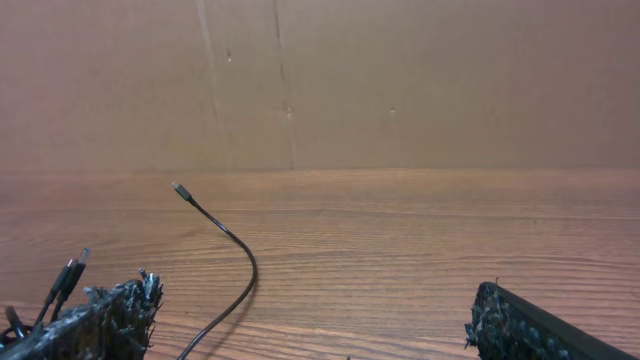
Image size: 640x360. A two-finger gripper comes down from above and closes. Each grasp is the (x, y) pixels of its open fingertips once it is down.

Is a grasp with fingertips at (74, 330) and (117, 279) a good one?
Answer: No

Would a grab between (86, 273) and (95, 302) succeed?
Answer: Yes

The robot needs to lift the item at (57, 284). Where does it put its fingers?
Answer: [[30, 317], [110, 275]]

